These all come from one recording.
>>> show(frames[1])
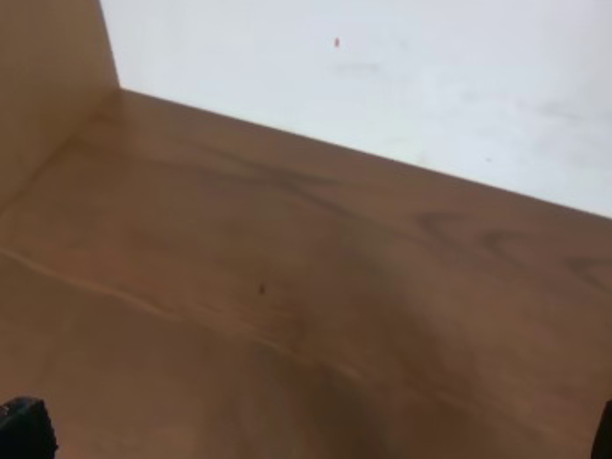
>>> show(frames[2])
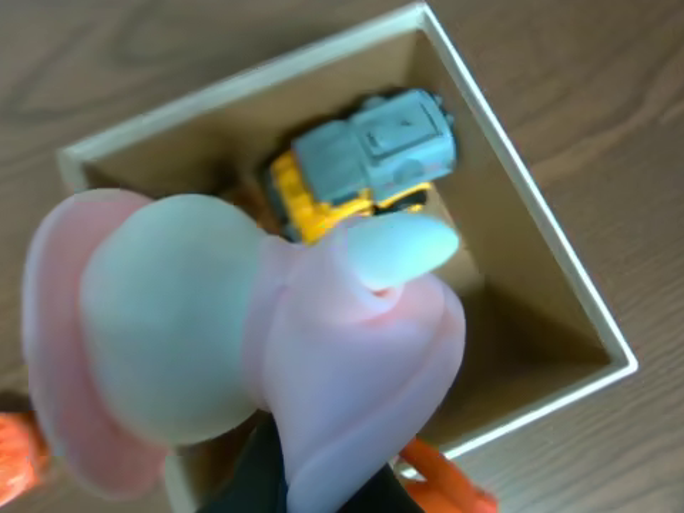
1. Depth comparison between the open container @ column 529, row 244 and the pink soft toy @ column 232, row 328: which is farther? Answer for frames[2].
the open container
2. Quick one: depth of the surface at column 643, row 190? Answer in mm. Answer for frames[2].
~311 mm
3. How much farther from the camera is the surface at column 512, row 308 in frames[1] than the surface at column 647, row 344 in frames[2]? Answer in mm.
391 mm
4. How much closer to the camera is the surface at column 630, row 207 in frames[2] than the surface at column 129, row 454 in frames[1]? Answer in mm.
244 mm
